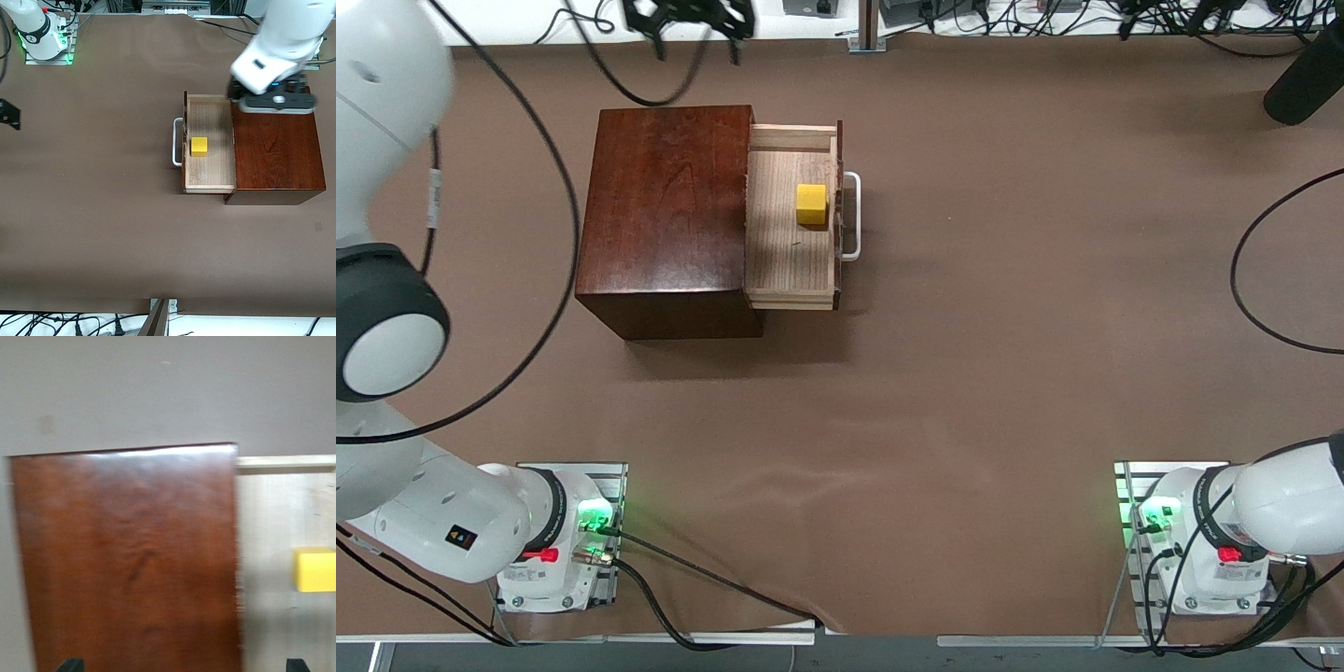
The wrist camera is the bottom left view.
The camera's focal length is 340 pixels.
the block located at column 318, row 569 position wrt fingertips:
Right: 14.6 centimeters / up: 0.5 centimeters / forward: 25.9 centimeters
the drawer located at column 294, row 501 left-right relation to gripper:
Right
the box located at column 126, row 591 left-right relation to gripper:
Left
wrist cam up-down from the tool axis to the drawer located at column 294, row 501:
Up: 8.9 centimeters
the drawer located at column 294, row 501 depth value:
45.7 centimeters
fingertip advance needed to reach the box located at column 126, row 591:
22.9 centimeters
